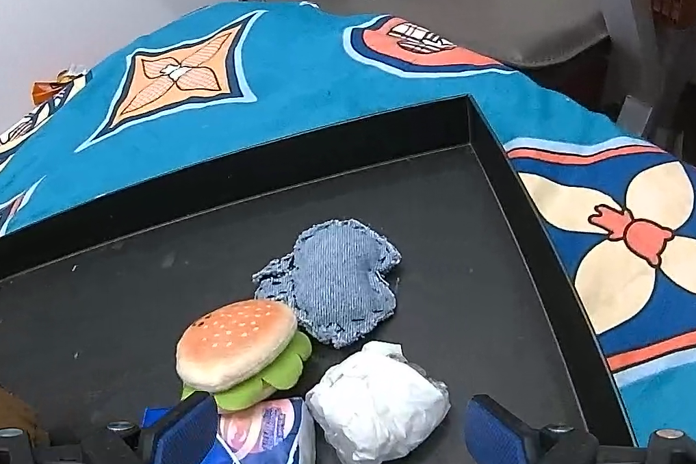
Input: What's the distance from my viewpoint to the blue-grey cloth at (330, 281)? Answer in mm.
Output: 222 mm
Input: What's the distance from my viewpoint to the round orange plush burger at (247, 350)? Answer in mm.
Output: 186 mm
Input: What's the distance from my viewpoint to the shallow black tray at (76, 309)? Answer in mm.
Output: 276 mm
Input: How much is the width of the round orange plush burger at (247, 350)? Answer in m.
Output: 0.049 m
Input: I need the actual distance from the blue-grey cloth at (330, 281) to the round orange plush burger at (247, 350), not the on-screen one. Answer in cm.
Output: 5.3 cm
